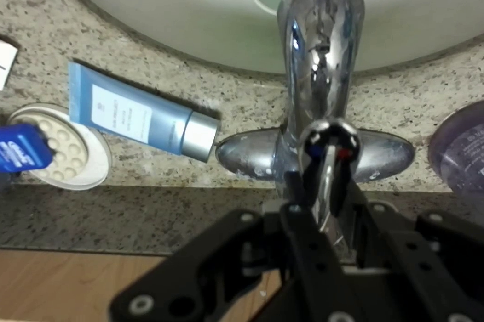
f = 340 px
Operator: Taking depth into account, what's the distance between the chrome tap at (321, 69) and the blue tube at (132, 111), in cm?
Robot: 15.5 cm
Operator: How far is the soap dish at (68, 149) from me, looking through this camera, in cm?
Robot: 29.1 cm
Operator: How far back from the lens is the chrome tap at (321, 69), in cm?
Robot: 16.2 cm
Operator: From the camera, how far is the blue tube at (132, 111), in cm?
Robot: 25.4 cm
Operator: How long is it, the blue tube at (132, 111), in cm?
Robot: 11.9 cm
